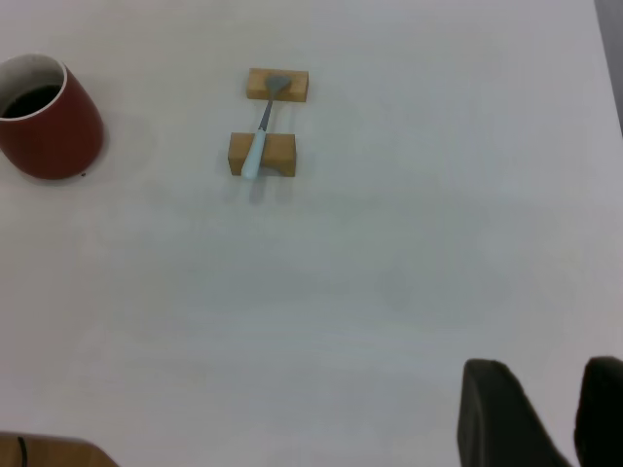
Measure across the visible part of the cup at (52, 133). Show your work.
Physical span: about 10.9 cm
Edges: (52, 57), (52, 179)
Apparent span = 179 - 57 = 122 px
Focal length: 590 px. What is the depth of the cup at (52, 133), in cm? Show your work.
Depth = focal length * physical span / apparent span = 590 * 10.9 / 122 = 52.7 cm
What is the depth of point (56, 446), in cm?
44.7
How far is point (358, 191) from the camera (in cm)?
55.4
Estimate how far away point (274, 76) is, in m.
0.61
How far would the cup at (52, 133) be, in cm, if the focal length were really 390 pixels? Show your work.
Depth = focal length * physical span / apparent span = 390 * 10.9 / 122 = 34.8 cm
